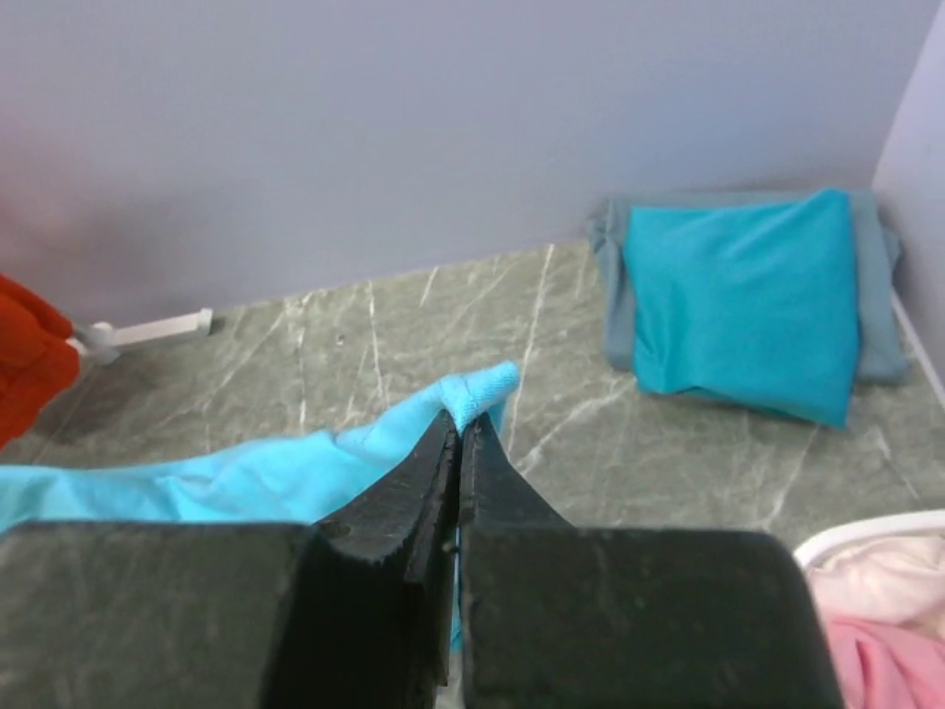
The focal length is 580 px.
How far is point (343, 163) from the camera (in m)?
0.616
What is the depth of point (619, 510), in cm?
53.4
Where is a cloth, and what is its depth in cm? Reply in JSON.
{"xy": [37, 361], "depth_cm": 61.7}
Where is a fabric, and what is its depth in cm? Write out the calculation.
Position in the image: (746, 288)
Opposite edges: (635, 324), (855, 306)
Span in pixels = √((855 - 635)² + (324 - 306)²) = 221 px
Actual span ≈ 19.5 cm
Distance from the camera = focal length · actual span / span in pixels = 580 · 19.5 / 221 = 51.2 cm
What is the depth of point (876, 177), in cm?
63.0
